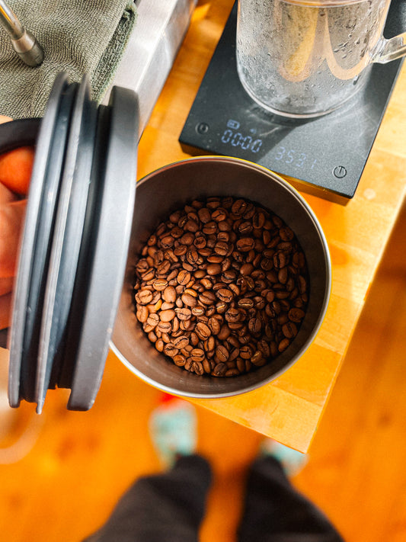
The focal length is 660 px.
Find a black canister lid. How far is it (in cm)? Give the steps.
Pixel: (73, 243)
Endpoints: (39, 410), (87, 78)
Span in pixels = sqrt((87 - 39)^2 + (410 - 78)^2) = 335 px
Actual span ≈ 12.2 cm
Distance = focal length * actual span / span in pixels = 660 * 12.2 / 335 = 24.0 cm
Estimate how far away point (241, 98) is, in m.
0.340
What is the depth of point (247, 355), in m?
0.325
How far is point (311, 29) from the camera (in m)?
0.271
